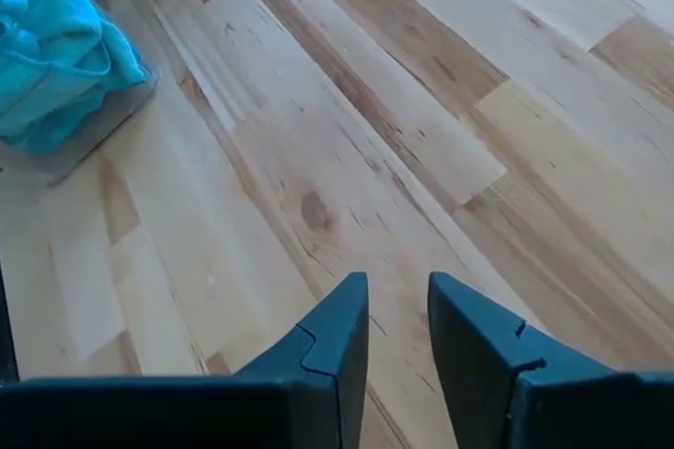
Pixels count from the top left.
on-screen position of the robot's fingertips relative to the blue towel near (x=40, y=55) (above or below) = below
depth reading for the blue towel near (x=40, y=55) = 0.294 m
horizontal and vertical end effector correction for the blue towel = 0.241 m left / 0.060 m up
